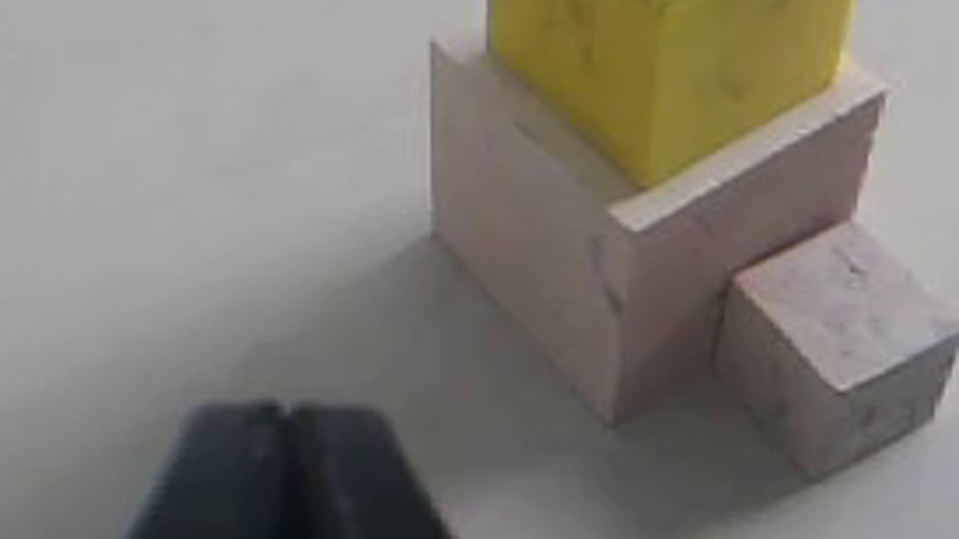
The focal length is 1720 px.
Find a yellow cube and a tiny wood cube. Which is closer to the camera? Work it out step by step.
Yellow cube: pixel (666, 50), depth ≈ 36.2 cm
Tiny wood cube: pixel (838, 348), depth ≈ 41.2 cm
Depths: 36.2 < 41.2
Closer: yellow cube
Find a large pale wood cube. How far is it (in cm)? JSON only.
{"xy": [614, 274], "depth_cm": 40.4}
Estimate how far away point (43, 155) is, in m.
0.526
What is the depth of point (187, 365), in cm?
46.9
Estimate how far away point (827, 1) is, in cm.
38.4
